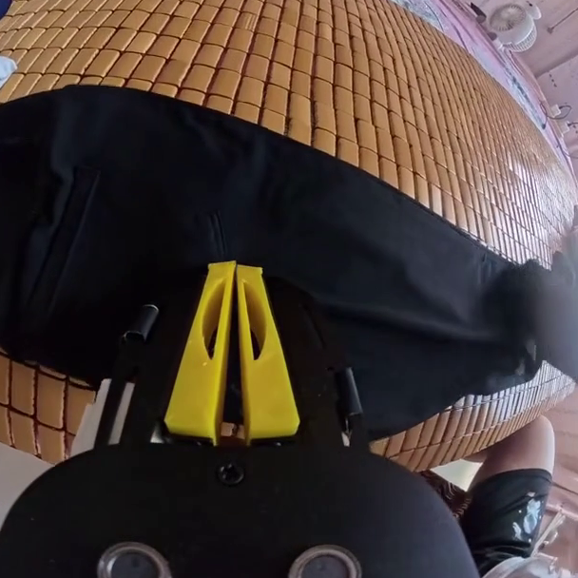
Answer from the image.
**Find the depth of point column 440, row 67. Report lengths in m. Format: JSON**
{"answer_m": 0.405}

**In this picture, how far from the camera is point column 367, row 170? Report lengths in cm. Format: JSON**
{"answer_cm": 26.6}

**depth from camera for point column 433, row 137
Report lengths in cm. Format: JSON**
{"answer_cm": 34.2}

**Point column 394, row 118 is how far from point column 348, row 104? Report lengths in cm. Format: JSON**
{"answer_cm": 7.8}

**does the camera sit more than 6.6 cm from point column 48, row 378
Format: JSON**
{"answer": true}

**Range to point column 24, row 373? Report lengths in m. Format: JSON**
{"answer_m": 0.138}

